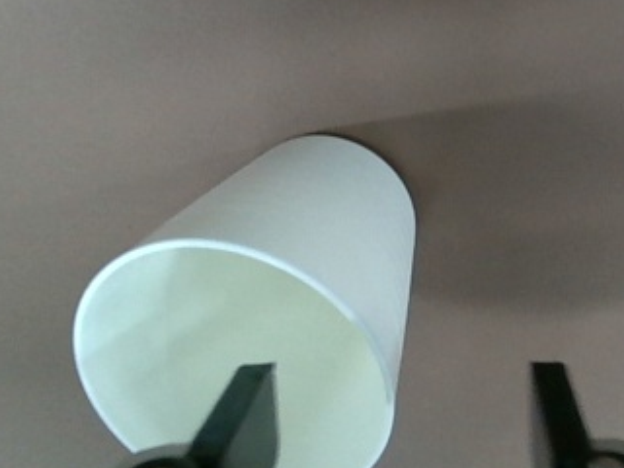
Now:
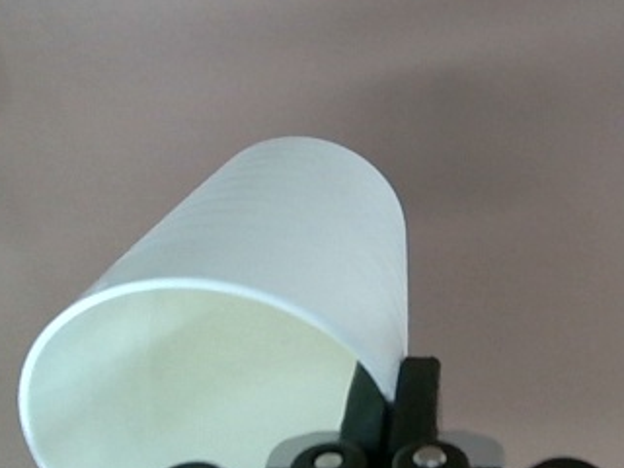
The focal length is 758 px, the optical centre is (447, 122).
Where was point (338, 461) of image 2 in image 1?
on the gripper
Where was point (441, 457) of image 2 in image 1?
on the gripper
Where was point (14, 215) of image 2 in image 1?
out of view
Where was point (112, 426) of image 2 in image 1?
moved
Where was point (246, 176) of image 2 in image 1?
moved
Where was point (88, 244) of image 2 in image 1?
out of view
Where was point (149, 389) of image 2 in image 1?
moved
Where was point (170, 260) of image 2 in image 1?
moved
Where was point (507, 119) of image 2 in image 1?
out of view
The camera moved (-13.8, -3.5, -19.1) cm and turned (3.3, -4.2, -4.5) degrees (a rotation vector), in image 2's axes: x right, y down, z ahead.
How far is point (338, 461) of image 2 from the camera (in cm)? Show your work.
Match in image 1: it moves with the camera, so can't triangulate
Depth by eye ≈ 11.6 cm
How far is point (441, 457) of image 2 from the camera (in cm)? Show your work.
Match in image 1: it moves with the camera, so can't triangulate
Depth by eye ≈ 11.7 cm
